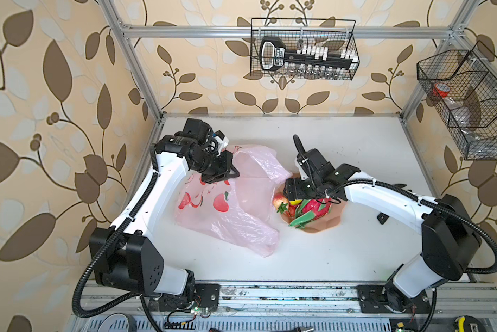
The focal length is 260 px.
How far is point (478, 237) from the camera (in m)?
0.47
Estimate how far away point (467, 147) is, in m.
0.65
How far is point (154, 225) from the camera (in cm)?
46.3
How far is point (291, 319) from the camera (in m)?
0.72
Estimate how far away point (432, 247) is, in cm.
45.4
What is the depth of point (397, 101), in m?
1.20
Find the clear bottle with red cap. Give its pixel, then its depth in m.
(464, 115), 0.802 m
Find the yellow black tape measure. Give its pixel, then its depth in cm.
(469, 330), 68.1 cm
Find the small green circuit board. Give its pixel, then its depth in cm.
(401, 327), 72.2 cm
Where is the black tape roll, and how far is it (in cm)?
(102, 329), 67.7 cm
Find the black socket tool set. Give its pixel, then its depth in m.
(305, 60), 0.857 m
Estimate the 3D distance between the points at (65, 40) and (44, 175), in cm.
36.6
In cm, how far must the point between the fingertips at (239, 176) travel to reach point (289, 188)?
15.6
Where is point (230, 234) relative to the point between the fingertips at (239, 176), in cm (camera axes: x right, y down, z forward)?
-2.2, 16.4, -2.9
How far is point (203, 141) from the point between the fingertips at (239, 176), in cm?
17.6
